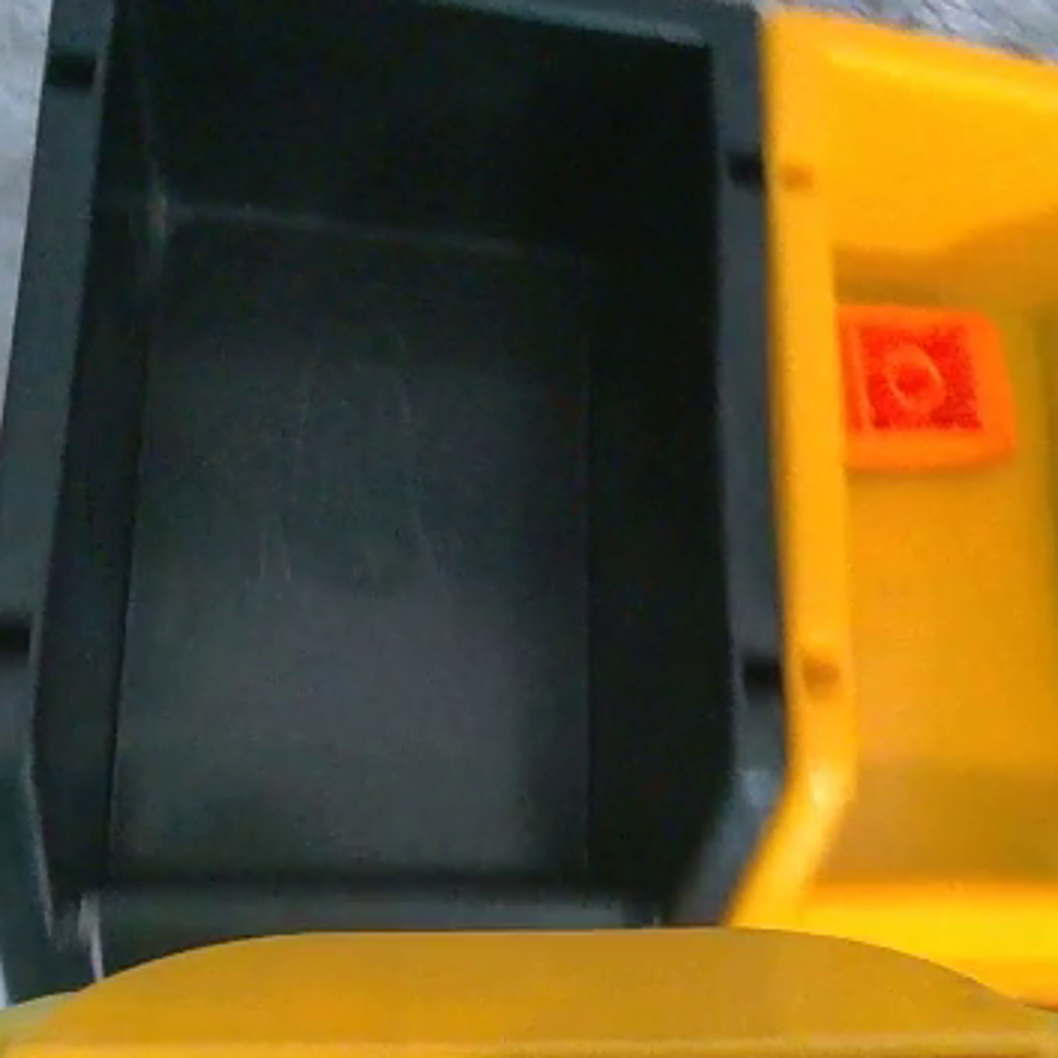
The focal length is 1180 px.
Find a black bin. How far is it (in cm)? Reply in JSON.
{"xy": [382, 594], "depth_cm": 25.3}
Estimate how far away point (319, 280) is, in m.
0.264
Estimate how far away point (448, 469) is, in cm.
26.2
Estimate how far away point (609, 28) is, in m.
0.206
